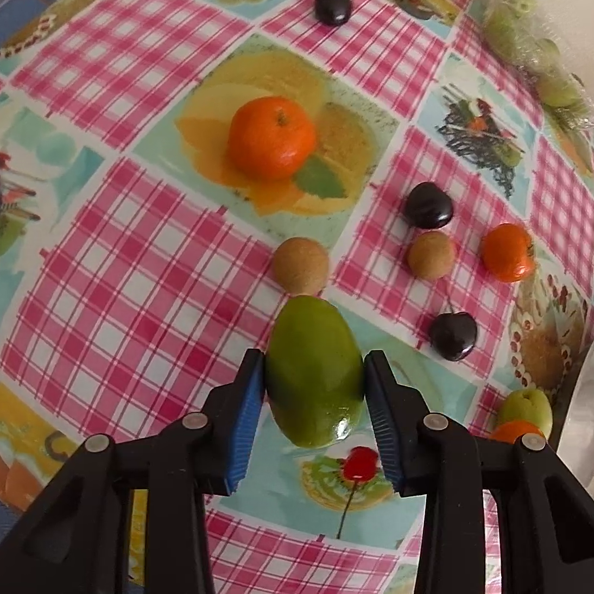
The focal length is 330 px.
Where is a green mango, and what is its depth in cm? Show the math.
Position in the image: (315, 372)
Edges: (266, 374), (363, 369)
Size in the image = √((363 − 266)² + (374 − 369)²) = 97 px
Actual size ≈ 3.4 cm
Distance = focal length × actual size / size in the image = 330 × 3.4 / 97 = 11.6 cm
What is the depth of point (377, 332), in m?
0.165
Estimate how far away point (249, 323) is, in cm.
14.7
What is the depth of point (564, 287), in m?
0.225
